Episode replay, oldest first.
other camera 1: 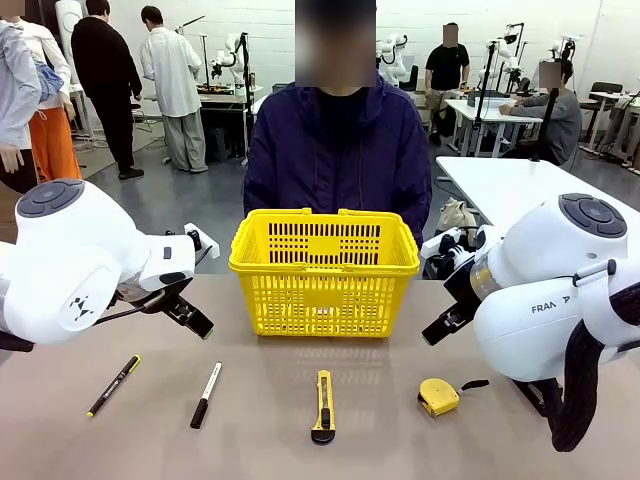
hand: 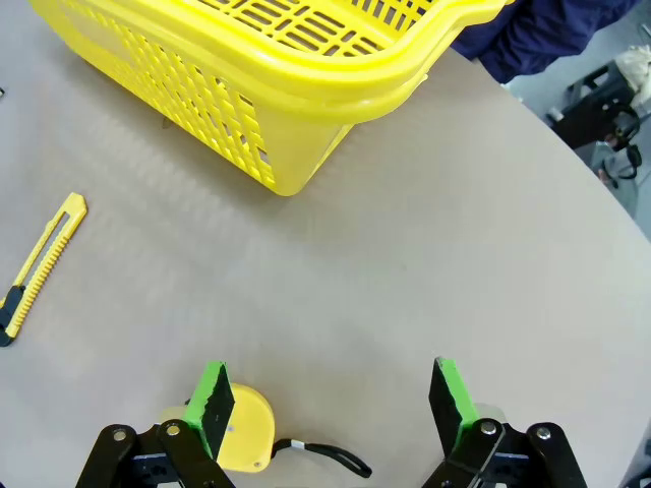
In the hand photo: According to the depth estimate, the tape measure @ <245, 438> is 210 millimeters from the camera.
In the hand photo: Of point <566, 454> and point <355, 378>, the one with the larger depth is point <355, 378>.
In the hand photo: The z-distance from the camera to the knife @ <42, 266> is 222 millimeters.
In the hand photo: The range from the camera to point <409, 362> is 254 millimeters.
